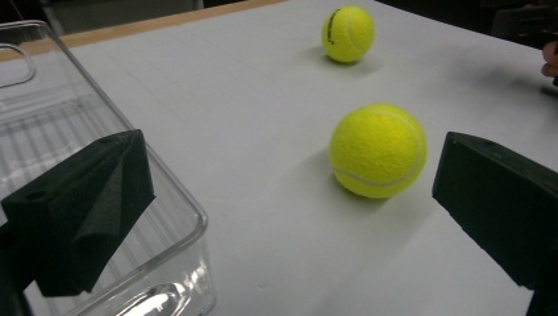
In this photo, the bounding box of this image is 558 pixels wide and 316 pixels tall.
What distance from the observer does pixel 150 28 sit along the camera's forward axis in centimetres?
43.1

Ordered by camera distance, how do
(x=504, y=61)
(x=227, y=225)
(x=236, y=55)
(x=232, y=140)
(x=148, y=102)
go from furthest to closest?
(x=504, y=61) → (x=236, y=55) → (x=148, y=102) → (x=232, y=140) → (x=227, y=225)

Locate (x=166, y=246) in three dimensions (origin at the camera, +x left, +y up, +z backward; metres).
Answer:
(0.069, -0.054, -0.175)

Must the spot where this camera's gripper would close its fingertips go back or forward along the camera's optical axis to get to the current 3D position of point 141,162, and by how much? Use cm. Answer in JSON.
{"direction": "back", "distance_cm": 2.7}

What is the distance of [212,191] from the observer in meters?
0.209

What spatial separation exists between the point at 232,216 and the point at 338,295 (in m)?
0.083

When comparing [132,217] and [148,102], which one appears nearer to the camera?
[132,217]

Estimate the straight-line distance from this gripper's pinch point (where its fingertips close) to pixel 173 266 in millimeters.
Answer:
66

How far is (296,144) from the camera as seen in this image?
0.255 metres

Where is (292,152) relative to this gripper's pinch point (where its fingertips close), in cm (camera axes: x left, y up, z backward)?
(-0.7, 0.1, -13.9)

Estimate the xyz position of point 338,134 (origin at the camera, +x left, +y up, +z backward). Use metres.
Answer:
(-0.040, 0.016, -0.192)

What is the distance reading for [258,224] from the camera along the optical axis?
191mm

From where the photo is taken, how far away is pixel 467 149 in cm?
7.7

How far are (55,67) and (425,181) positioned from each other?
33.1cm

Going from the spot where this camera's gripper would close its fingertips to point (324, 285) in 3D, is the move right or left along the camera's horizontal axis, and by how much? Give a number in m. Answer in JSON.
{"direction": "right", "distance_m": 0.021}

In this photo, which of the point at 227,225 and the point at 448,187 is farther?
the point at 227,225

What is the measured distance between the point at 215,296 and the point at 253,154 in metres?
0.117

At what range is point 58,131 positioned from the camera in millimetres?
244

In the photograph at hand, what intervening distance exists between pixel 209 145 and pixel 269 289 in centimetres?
13.1

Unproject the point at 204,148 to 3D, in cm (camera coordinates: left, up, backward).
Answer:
(6.3, 0.9, -24.3)

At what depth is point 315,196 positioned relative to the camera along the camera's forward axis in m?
0.213

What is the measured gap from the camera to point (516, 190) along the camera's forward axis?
6.4 centimetres

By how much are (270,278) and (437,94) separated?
30.0 centimetres

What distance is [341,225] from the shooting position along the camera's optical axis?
0.195 meters

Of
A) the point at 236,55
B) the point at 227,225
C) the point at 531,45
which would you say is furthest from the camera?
the point at 531,45

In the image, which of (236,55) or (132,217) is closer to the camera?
(132,217)

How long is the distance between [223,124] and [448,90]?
278mm
